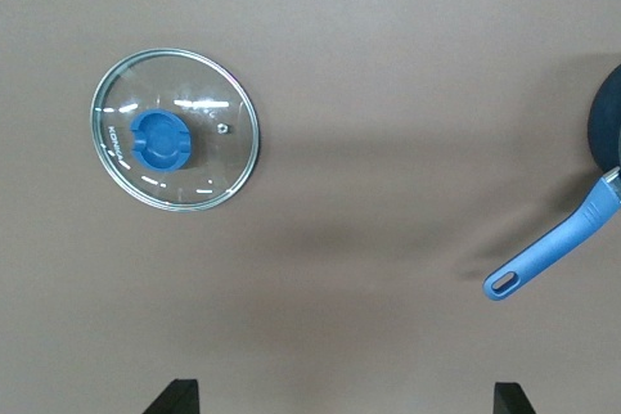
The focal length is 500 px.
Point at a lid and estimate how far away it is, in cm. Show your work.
Location: (210, 165)
Edge pixels: (91, 129), (259, 129)
Span in the image = 259 - 91 = 168 px
True span: about 17.3 cm
Depth = focal length * true span / span in the image = 500 * 17.3 / 168 = 51.5 cm
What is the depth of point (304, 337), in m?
0.60
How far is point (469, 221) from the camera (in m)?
0.57
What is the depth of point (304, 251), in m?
0.57
